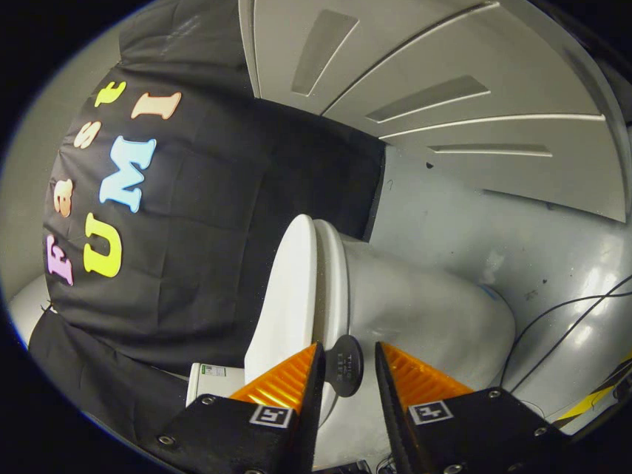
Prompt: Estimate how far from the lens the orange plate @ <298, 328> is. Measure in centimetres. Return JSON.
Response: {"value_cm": null}

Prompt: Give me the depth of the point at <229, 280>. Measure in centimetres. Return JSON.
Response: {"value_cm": 105.2}

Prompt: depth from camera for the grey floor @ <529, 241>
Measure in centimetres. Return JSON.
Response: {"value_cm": 39.3}

